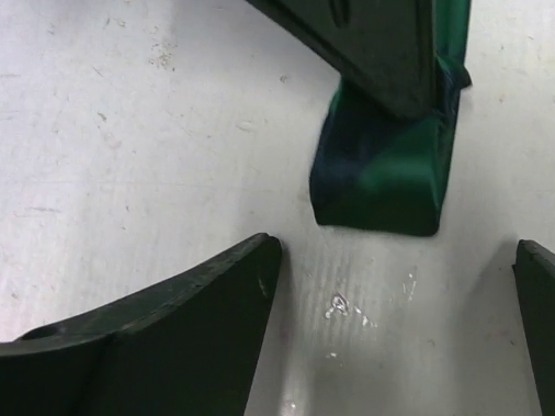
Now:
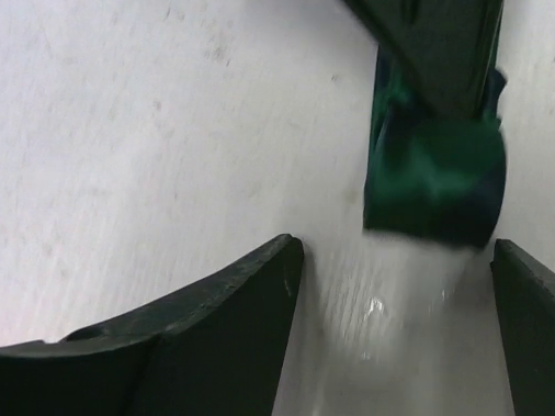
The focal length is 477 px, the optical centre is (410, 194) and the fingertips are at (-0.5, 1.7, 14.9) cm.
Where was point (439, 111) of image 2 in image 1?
[389, 106]
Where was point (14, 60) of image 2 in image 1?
out of view
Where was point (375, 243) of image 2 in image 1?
[333, 241]
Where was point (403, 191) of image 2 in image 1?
[352, 190]
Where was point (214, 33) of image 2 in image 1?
[158, 39]
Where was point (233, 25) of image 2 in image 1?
[174, 31]
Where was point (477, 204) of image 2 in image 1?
[429, 198]
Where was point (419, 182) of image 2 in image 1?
[369, 180]
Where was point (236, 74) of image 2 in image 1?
[182, 80]
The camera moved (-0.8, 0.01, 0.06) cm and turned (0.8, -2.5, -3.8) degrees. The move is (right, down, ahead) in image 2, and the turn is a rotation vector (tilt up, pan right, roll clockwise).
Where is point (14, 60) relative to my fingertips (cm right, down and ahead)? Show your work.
In image 1: out of view, so can't triangulate
Depth by eye: about 17.4 cm
Right of the camera: about -14.7 cm
Down from the camera: about -5.0 cm
From the fingertips = (right, down, depth) - fingertips = (-14.7, -5.0, 17.4) - (-0.5, 1.7, 14.9) = (-14.2, -6.7, 2.5) cm
Between the fingers? no
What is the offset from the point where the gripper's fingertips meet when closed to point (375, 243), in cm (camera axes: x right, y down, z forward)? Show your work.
In image 1: (333, 241)
Lens distortion: small
Corrected for the turn = (333, 241) rotated by (-0.8, 2.5, 3.8) degrees = (351, 243)
Disparity in x = 351 - 375 = -24 px
Pixels from centre = 351 - 410 = -59 px
Depth = (focal length * move right - pixels from centre * move ahead) / disparity = (477 * (-0.8) - (-59) * 0.06) / (-24) = (-381.6 - (-3.54)) / (-24) = -378.06 / (-24) = 15.8 cm
Right of the camera = (x - centre x) * depth / focal length = (375 - 410) * 15.8 / 477 = -1.2 cm
Down from the camera = (y - centre y) * depth / focal length = (243 - 194) * 15.8 / 477 = 1.6 cm
From the fingertips = (right, down, depth) - fingertips = (-1.2, 1.6, 15.8) - (-0.5, 1.7, 14.9) = (-0.7, -0.1, 0.9) cm
Between the fingers? maybe
